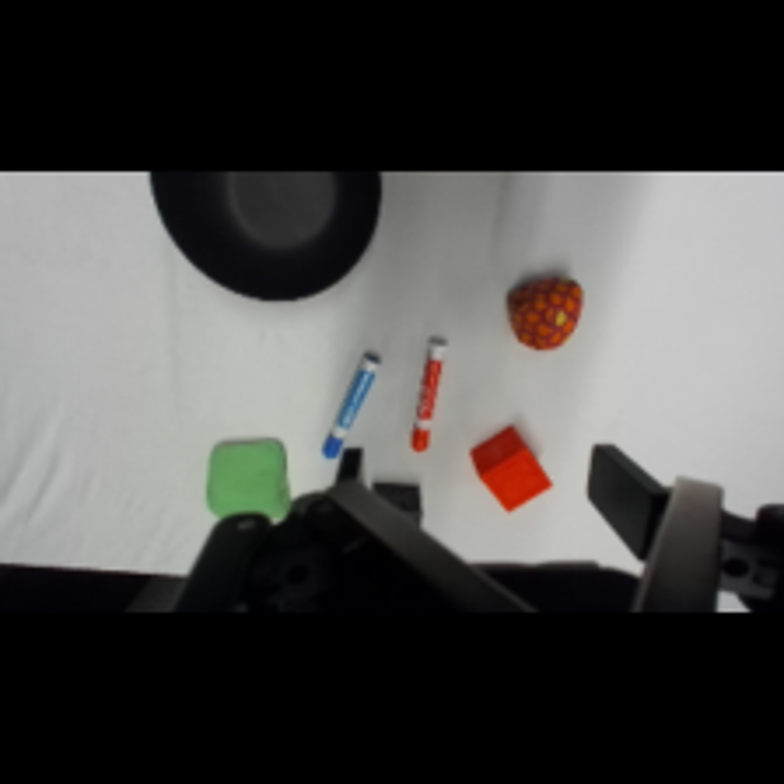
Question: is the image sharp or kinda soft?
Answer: It's fairly soft and low-res, so fine details like the small print are blurry.

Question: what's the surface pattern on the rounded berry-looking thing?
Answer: It's covered in orange segments separated by darker reddish-purple lines, with one yellowish spot.

Question: Estimate the red-orange cube at <509, 467>'s real width, not how big it looks in the image. Give it in centimeters. Round it. Tell me briefly.
Answer: About 6cm across.

Question: How far is the red-orange cube at <509, 467> to the red marker at <428, 393> (centimeters)? Round it. Tell me briefly.
Answer: I'd say 11cm.

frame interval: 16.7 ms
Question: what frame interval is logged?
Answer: 16.7 ms

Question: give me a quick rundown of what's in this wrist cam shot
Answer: A black gripper over a white cloth surface with a black bowl, two markers, a red cube, a green block, a small dark block and a bumpy orange-red berry-like object.

